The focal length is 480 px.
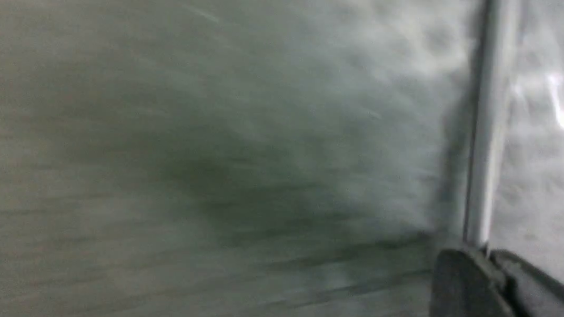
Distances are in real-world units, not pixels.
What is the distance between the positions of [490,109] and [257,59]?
69 millimetres

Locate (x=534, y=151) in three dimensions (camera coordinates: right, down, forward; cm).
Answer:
(7.6, -0.2, 14.0)

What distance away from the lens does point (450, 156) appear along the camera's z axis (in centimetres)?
14.2

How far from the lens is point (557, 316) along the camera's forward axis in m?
0.081

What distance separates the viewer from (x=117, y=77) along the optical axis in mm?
135

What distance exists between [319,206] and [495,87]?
0.061 meters

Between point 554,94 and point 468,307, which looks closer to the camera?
point 468,307

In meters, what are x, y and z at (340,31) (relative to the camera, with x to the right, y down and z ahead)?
(0.016, -0.034, 0.129)

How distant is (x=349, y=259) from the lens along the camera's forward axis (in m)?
0.145

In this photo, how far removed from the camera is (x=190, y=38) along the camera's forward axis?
5.18 inches

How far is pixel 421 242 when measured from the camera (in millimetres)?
146

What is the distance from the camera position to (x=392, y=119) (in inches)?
5.54

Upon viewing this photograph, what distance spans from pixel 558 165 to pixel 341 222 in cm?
6.7

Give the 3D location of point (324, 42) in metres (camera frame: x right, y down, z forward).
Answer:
(0.012, -0.031, 0.129)

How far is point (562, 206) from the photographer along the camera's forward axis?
0.143 metres

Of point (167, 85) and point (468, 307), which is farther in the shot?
point (167, 85)

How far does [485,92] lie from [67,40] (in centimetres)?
11.8

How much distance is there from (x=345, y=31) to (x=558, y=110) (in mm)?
68

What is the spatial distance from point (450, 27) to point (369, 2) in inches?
1.05

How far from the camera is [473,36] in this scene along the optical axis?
0.450ft
